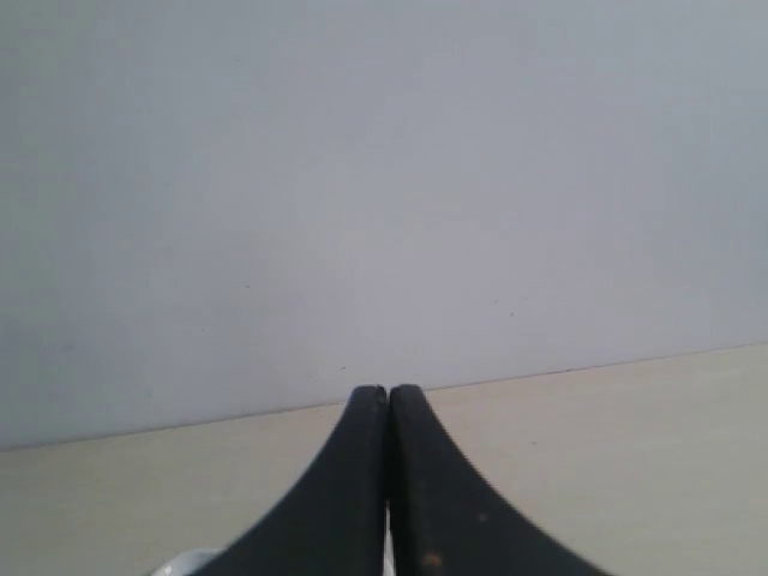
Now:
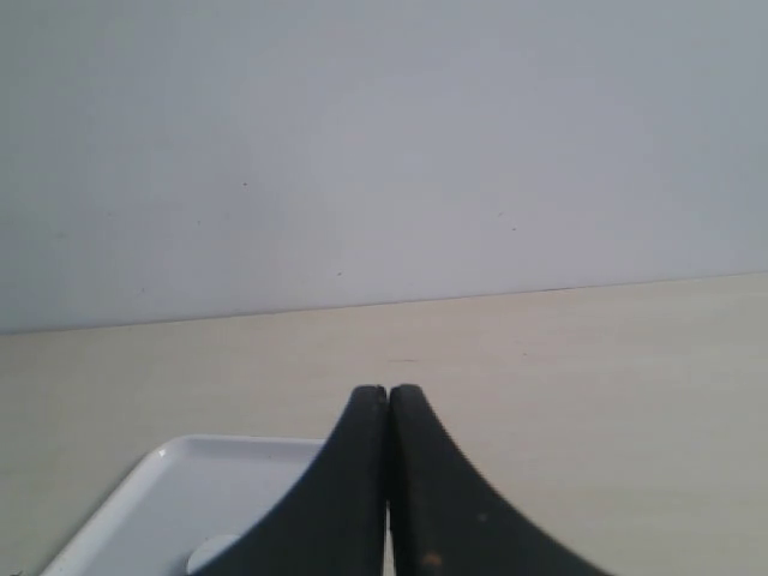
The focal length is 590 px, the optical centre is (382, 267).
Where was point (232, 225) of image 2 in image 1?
[243, 326]
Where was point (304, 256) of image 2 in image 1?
[314, 353]
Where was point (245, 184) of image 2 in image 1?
[255, 286]
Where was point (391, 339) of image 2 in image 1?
hidden
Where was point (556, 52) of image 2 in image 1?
[542, 149]
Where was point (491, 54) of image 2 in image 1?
[482, 154]
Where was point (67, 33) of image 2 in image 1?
[87, 158]
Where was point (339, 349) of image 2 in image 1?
hidden
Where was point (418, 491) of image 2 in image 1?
on the gripper
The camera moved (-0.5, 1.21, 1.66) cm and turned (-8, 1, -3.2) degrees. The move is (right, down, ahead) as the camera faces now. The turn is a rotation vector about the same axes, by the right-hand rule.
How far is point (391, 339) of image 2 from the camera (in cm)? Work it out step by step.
Match in image 1: hidden, so can't triangulate
Depth by eye ~ 63.3 cm
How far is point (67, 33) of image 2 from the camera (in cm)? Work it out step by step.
Match in image 1: (87, 158)
Lens distortion: small
With the camera's turn undone = (87, 158) rotated by (8, -1, 3.2) degrees = (71, 51)
Disparity in y = 51 - 33 = 18 px
Pixels from centre = 51 - 267 = -216 px
Depth = (focal length * move down - pixels from centre * move ahead) / disparity = (590 * 1.21 - (-216) * 1.66) / 18 = (713.9 - (-358.56)) / 18 = 1072.46 / 18 = 59.6 cm
